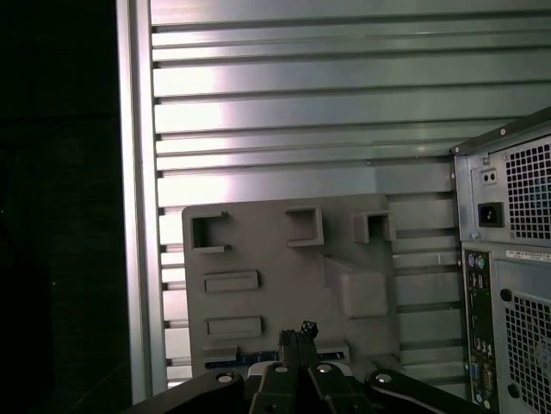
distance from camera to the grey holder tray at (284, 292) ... 35.3cm
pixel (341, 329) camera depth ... 35.3cm
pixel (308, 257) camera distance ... 35.5cm
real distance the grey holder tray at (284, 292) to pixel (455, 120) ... 26.5cm
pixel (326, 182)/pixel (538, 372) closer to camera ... pixel (538, 372)
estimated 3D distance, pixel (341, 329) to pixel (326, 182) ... 15.4cm
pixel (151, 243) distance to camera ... 36.0cm
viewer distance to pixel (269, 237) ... 35.5cm
